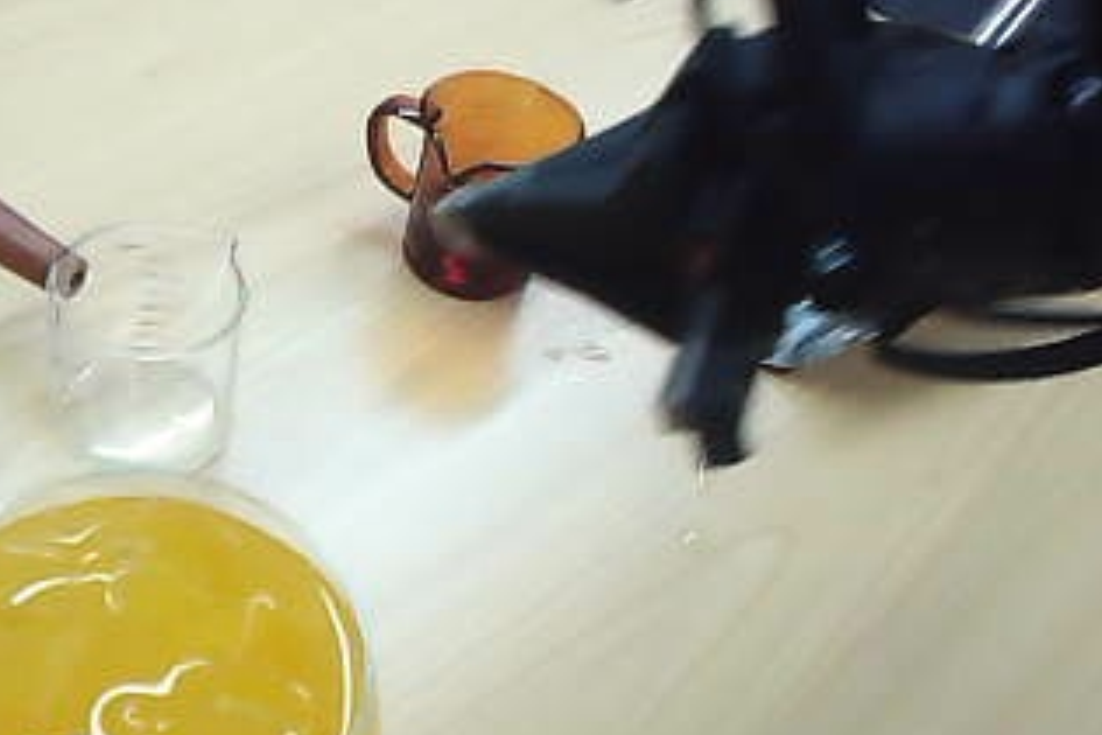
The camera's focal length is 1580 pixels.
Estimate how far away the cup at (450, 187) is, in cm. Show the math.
True size ≈ 7.8 cm
Opposite edges: (416, 274), (497, 72)
Size in pixels = √((497 - 416)² + (274 - 72)²) = 218 px
Distance from the camera = focal length × true size / size in pixels = 1580 × 7.8 / 218 = 56.5 cm
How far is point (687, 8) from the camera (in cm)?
74.1
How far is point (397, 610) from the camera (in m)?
0.48
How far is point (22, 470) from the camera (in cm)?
49.8
